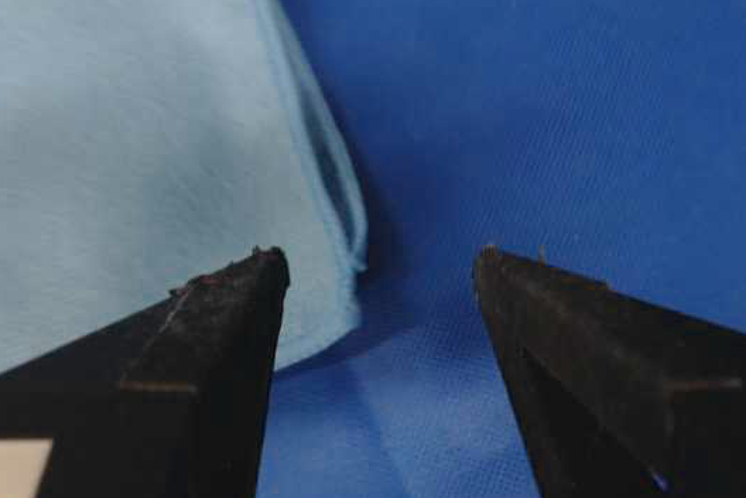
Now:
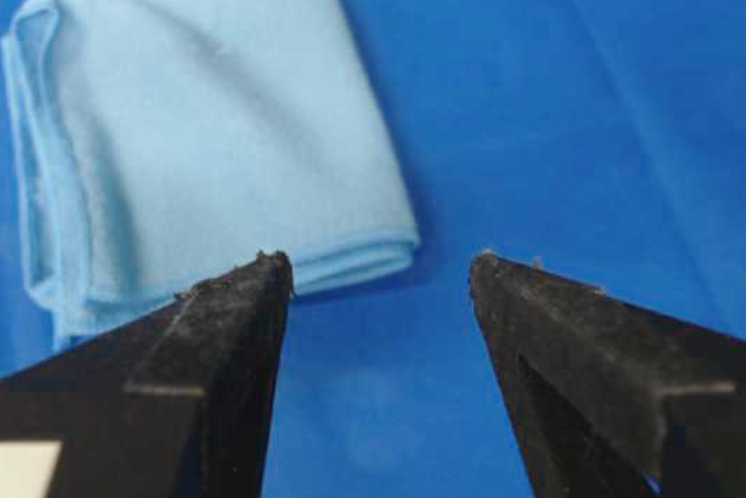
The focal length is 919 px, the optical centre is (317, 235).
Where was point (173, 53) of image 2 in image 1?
out of view
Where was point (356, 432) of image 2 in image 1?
out of view
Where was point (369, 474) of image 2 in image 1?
out of view
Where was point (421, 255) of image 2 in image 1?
out of view
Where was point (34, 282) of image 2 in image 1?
out of view
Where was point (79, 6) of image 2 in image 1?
out of view
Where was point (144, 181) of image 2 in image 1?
out of view
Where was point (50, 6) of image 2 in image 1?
out of view
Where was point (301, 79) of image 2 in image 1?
out of view
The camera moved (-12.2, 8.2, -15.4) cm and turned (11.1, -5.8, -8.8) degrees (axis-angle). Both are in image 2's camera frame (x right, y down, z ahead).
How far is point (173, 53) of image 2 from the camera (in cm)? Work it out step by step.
Match in image 1: out of view, so can't triangulate
Depth by eye ≈ 38.4 cm
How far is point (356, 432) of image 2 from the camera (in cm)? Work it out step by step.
Match in image 1: out of view, so can't triangulate
Depth by eye ≈ 34.1 cm
